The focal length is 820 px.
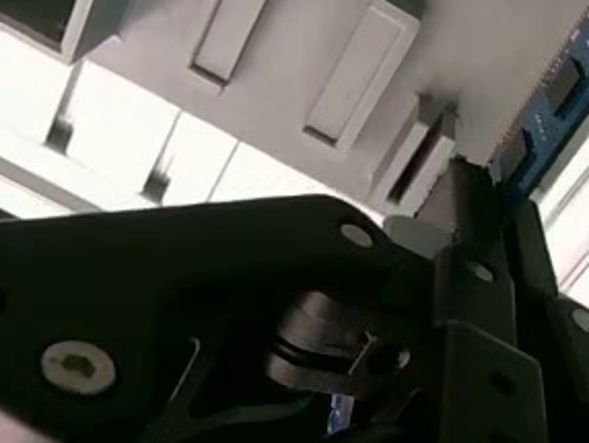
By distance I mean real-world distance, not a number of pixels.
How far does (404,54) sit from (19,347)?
0.731 ft

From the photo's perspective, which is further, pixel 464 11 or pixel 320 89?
pixel 320 89

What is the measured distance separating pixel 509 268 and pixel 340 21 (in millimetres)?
161

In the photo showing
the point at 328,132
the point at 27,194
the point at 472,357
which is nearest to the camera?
the point at 472,357

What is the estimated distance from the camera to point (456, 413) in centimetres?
8.4

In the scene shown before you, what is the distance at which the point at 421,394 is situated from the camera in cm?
9.4

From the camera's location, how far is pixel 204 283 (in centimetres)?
9.6

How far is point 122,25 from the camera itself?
11.63 inches

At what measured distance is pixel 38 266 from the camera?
87 millimetres

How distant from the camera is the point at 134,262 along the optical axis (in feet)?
0.31

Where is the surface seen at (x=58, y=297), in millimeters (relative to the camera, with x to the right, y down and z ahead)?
(-23, 8, 84)

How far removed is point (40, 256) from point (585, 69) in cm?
10.4

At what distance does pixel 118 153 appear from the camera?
1.073 ft

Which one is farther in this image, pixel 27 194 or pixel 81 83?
pixel 27 194

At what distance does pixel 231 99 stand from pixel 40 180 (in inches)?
3.61

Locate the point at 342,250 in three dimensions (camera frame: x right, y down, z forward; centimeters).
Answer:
(0.7, 0.4, 11.2)

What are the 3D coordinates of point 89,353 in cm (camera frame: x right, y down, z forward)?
(-1.9, 1.2, 7.9)

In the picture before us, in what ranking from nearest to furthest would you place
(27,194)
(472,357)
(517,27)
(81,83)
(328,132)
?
(472,357) < (517,27) < (328,132) < (81,83) < (27,194)

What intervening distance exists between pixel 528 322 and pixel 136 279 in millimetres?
66

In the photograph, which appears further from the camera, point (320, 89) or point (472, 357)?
point (320, 89)

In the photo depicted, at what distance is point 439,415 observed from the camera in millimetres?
84

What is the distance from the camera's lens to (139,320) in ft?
0.28
